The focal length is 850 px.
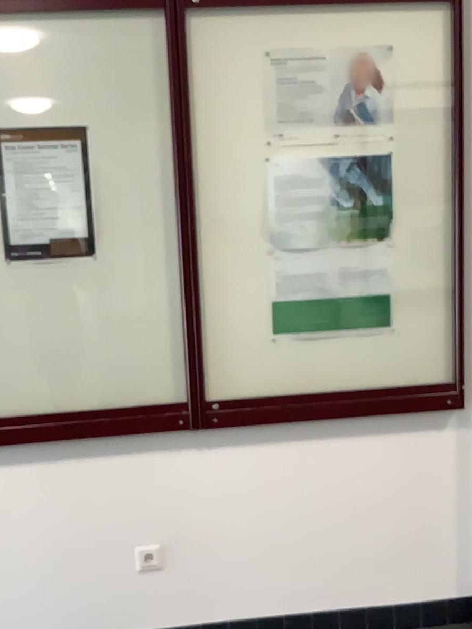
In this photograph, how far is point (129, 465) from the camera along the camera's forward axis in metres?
2.81

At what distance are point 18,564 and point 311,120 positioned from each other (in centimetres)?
174

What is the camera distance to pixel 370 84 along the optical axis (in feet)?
9.18

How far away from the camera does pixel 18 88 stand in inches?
103

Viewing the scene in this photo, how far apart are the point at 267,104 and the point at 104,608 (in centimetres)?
175

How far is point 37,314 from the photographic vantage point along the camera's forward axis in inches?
106

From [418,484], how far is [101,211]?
56.6 inches

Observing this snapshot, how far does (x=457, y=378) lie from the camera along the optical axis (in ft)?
9.71

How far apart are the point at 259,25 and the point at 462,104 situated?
28.0 inches

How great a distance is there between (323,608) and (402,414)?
0.74 meters

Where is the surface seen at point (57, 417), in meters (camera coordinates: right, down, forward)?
(-0.58, 0.33, 2.73)

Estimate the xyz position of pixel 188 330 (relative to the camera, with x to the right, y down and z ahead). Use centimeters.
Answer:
(-16, 5, 278)

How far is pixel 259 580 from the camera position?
293 centimetres

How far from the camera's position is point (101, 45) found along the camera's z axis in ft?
8.69

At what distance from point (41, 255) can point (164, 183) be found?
0.45m

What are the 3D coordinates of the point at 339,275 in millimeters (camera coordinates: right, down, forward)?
(338, -129, 2845)

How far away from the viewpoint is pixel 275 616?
9.67 ft

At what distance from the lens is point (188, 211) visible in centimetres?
274
